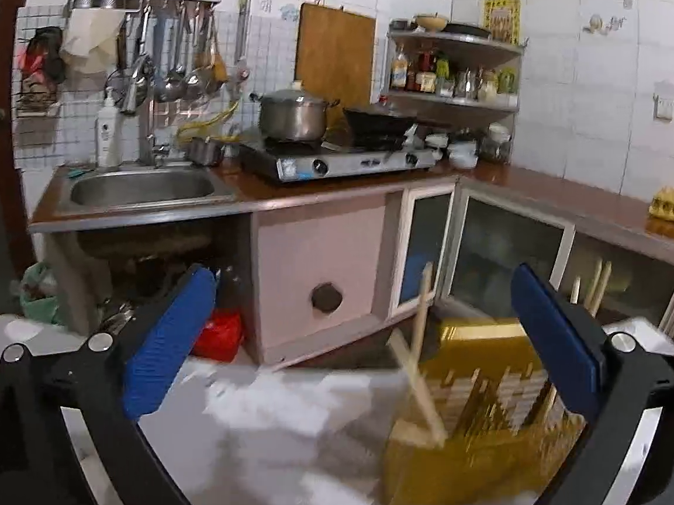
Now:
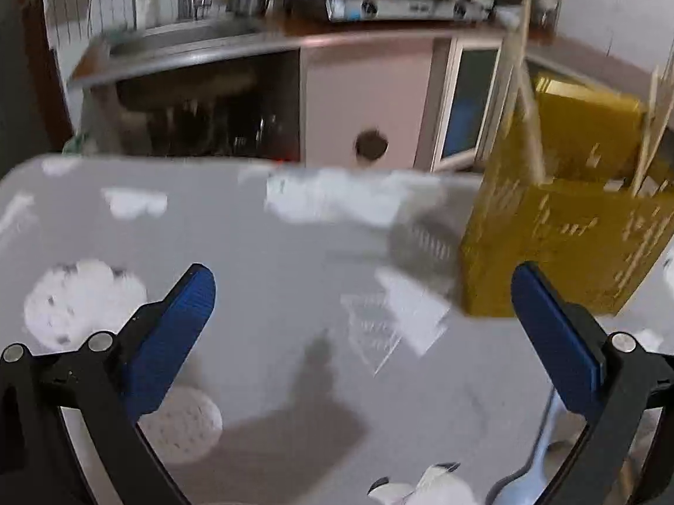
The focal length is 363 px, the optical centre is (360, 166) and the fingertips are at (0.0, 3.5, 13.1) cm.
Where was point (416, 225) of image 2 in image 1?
[342, 432]
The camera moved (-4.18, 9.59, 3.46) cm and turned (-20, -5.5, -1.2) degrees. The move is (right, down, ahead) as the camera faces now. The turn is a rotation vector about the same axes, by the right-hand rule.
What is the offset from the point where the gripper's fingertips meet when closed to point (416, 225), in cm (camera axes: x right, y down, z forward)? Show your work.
Same point in image 1: (342, 432)
Lens distortion: too large to triangulate
Depth ≈ 32.8 cm
Right of the camera = (x - centre x) × depth / focal length = (416 - 360) × 32.8 / 363 = 5.1 cm
Down from the camera = (y - centre y) × depth / focal length = (225 - 166) × 32.8 / 363 = 5.3 cm
From the fingertips = (right, down, depth) - fingertips = (5.1, 5.3, 32.8) - (0.0, 3.5, 13.1) = (5.1, 1.8, 19.7) cm
Between the fingers? no
